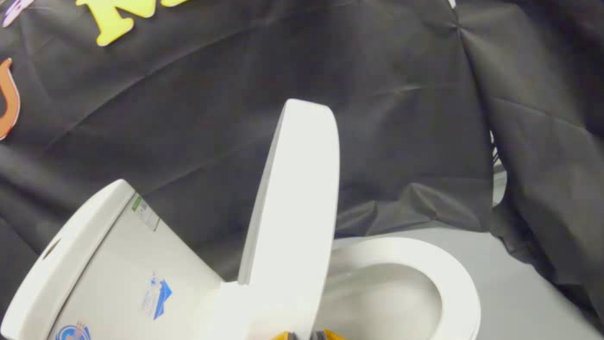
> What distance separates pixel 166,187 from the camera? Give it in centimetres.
The range from the camera to pixel 166,187 is 93.5 centimetres.
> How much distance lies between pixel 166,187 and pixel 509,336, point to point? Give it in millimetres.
Straight-line distance, pixel 166,187 to pixel 509,336: 1262 millimetres.
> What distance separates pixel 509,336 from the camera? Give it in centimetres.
In this image, the depth of pixel 509,336 is roughly 46.6 centimetres.
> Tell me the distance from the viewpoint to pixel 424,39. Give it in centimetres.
From where the picture was taken, pixel 424,39 is about 72.6 centimetres away.
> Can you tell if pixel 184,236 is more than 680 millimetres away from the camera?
yes
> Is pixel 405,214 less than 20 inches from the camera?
no
